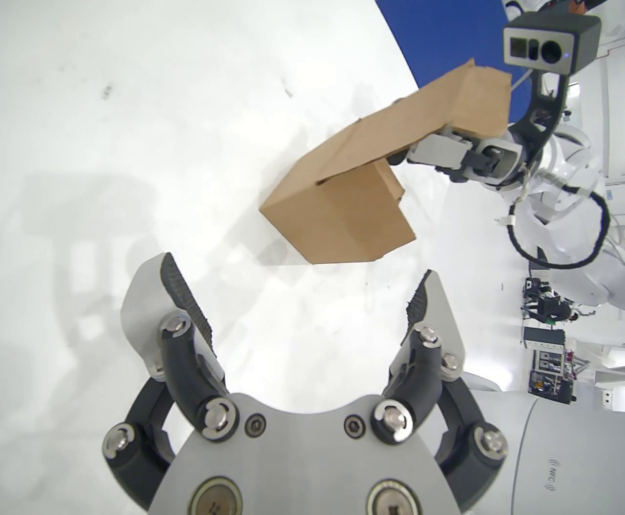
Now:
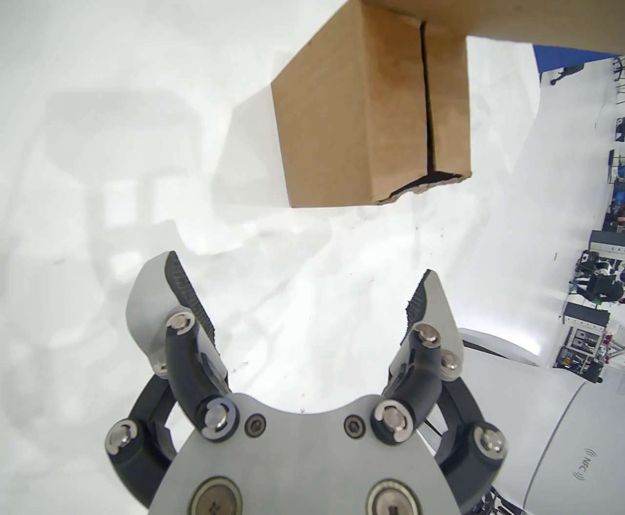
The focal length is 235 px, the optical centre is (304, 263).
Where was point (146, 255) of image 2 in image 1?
hidden
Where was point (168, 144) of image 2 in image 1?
[170, 243]
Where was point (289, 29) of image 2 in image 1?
[257, 156]
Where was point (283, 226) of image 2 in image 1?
[260, 296]
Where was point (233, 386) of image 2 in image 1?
hidden
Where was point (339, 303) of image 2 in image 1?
[311, 356]
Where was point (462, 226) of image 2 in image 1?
[404, 277]
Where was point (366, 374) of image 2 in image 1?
hidden
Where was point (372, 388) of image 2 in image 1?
hidden
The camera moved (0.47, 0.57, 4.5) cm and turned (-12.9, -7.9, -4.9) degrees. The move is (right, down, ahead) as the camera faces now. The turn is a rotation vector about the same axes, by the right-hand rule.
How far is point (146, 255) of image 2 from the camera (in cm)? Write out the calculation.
Same point in image 1: hidden, so can't triangulate
Depth ≈ 13.0 cm
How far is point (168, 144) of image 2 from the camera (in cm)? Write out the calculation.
Same point in image 1: (170, 243)
Lens distortion: small
Corrected for the turn = (170, 243) rotated by (12.9, 7.9, 4.9) degrees = (209, 181)
Parallax in x = 209 − 168 = 41 px
Pixels from centre = 209 − 304 = -95 px
Depth = (focal length × move right − pixels from centre × move ahead) / parallax = (235 × 0.47 − (-95) × 4.5) / 41 = (110.45 − (-427.5)) / 41 = 537.95 / 41 = 13.1 cm
